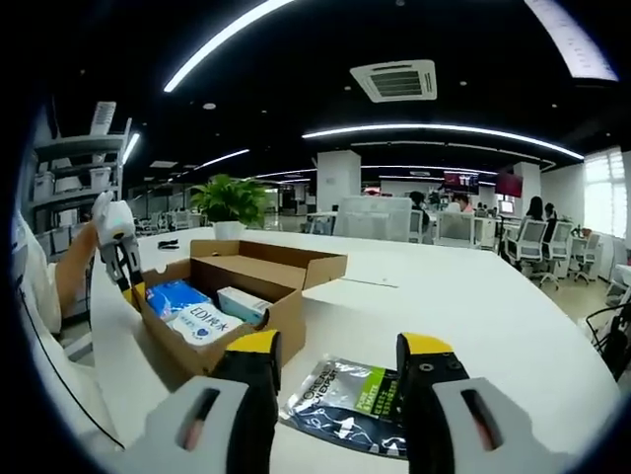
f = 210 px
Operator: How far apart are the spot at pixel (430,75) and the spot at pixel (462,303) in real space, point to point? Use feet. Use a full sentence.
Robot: The real-world distance between the spot at pixel (430,75) and the spot at pixel (462,303) is approximately 8.0 feet.
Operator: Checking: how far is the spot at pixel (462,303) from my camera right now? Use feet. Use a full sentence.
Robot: The scene depth at the spot at pixel (462,303) is 1.2 feet.
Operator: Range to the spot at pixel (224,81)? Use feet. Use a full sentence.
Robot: The depth of the spot at pixel (224,81) is 6.0 feet.
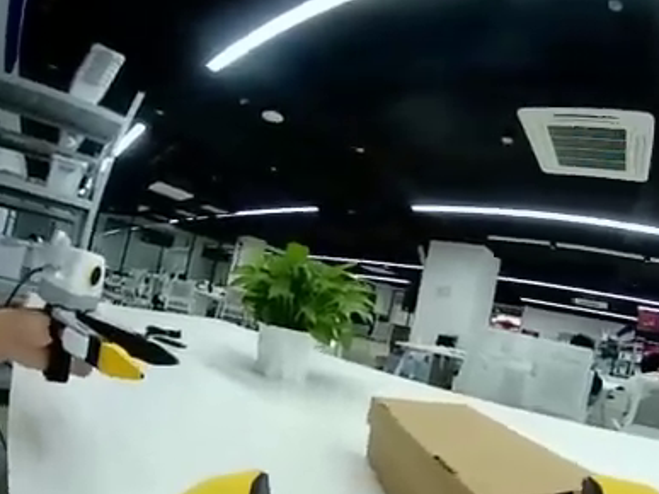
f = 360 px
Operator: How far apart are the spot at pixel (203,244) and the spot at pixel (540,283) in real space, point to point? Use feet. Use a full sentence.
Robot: The real-world distance between the spot at pixel (203,244) and the spot at pixel (540,283) is approximately 17.0 feet.
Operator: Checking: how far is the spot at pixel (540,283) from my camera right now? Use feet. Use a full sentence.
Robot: The scene depth at the spot at pixel (540,283) is 14.7 feet.
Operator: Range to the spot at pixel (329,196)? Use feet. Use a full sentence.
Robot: The depth of the spot at pixel (329,196) is 16.3 feet.
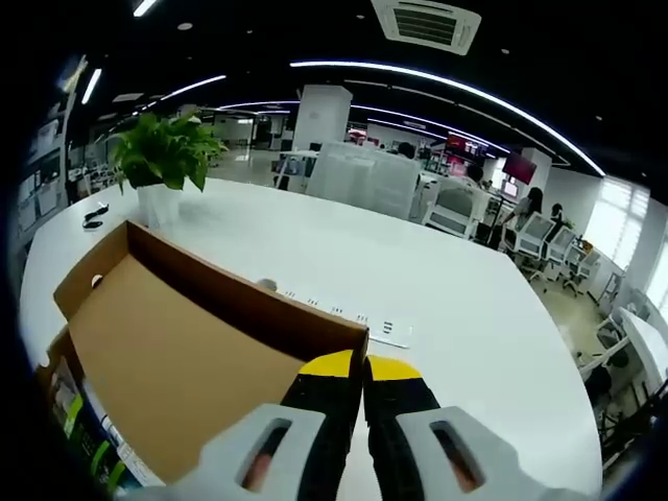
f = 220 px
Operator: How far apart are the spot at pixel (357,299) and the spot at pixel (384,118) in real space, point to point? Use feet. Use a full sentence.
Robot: The real-world distance between the spot at pixel (357,299) and the spot at pixel (384,118) is approximately 17.8 feet.
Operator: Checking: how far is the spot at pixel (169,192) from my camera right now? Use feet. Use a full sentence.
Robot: The scene depth at the spot at pixel (169,192) is 1.4 feet.
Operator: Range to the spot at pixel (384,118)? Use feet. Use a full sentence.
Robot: The depth of the spot at pixel (384,118) is 14.9 feet.
